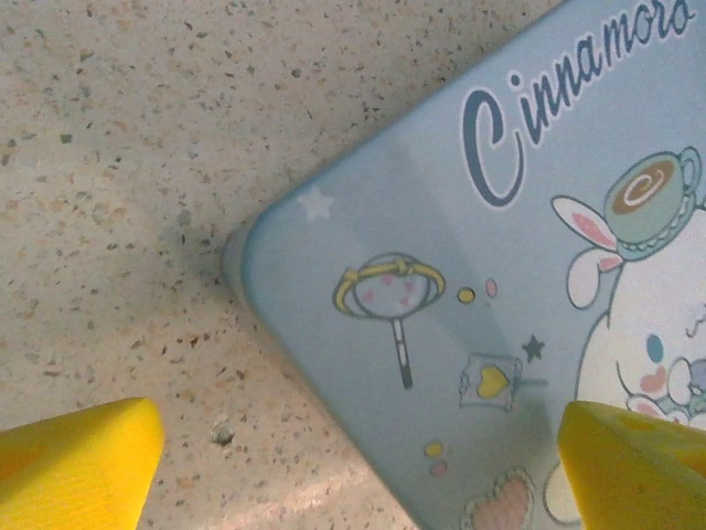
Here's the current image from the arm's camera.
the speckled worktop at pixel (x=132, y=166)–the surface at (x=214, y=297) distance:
4.8 cm
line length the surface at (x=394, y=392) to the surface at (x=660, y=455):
4.3 cm
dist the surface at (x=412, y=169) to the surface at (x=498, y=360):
4.4 cm
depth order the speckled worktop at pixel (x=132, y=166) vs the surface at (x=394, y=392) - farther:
the speckled worktop at pixel (x=132, y=166)
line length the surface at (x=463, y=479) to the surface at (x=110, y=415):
7.1 cm
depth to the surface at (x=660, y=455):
6.6 cm
